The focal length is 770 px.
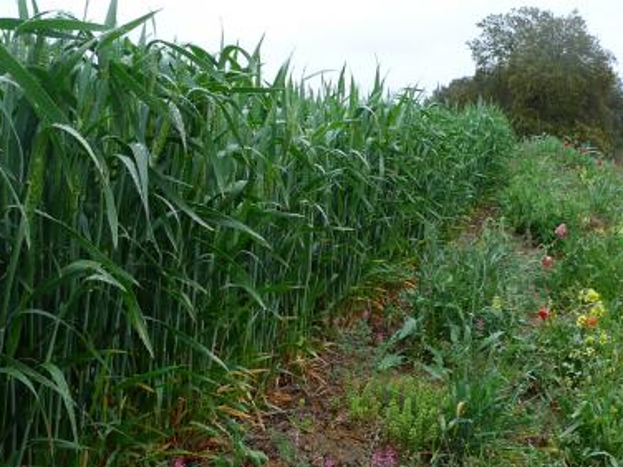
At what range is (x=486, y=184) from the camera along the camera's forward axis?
792cm

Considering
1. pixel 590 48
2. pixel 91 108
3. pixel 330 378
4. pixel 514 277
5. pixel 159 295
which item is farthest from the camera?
pixel 590 48

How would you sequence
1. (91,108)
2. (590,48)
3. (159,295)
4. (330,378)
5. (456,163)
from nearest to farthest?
1. (91,108)
2. (159,295)
3. (330,378)
4. (456,163)
5. (590,48)

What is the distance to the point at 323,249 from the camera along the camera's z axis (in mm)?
3527

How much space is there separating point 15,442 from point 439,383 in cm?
190

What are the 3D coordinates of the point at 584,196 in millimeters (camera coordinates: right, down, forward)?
(2720, -374, 7485)

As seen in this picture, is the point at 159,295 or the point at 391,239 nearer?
the point at 159,295

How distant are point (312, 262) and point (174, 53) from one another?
138 centimetres

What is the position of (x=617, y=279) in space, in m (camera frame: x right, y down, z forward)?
(1.94, 0.29, 4.73)

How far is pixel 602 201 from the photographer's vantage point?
24.2 ft

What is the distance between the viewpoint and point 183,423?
2502 mm

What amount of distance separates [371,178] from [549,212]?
2.80 meters

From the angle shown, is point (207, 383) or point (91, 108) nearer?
point (91, 108)

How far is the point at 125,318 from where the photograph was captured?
211 centimetres

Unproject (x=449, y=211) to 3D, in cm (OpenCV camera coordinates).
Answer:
(103, -17, 564)

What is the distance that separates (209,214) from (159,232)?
0.16 metres

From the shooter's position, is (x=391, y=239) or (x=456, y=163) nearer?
(x=391, y=239)

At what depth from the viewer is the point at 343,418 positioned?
114 inches

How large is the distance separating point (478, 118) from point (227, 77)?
229 inches

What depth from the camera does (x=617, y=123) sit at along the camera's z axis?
2427 centimetres

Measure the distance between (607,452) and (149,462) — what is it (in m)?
1.64

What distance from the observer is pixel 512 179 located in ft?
25.7

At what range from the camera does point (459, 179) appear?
19.8ft
